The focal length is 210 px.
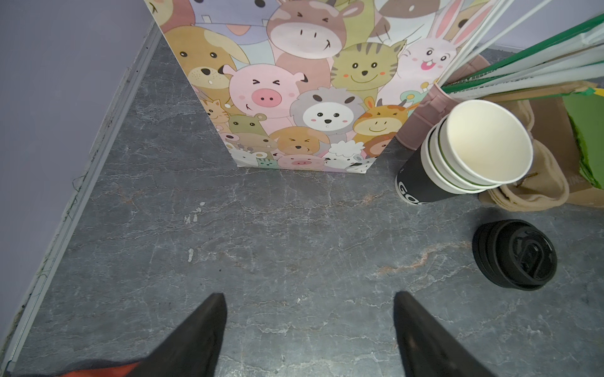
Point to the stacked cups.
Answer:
(470,153)

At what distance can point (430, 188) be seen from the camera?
0.266 metres

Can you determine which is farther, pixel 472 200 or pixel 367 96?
pixel 472 200

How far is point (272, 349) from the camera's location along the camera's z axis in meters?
0.269

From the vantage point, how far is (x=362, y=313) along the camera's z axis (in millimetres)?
288

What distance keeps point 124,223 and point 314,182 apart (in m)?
0.283

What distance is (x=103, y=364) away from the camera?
0.835 feet

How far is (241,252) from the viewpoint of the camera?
0.992 feet

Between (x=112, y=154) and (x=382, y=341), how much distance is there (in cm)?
47.3

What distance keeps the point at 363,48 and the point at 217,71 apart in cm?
11.4

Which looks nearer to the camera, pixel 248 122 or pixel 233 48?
pixel 233 48

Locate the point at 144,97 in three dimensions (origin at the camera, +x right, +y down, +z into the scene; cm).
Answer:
(-28.2, -14.4, 36.8)

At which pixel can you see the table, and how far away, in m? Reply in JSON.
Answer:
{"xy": [261, 228], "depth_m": 0.314}

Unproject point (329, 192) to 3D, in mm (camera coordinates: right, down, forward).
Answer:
(37, 10, 338)

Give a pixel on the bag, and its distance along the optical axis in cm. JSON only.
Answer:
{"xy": [293, 97], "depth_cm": 19.5}

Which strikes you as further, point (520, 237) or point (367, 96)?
point (520, 237)

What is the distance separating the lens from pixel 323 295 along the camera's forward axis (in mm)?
292

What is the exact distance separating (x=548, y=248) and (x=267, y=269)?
0.384 metres

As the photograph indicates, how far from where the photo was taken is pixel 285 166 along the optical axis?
1.060 ft

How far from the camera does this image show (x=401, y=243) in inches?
12.63
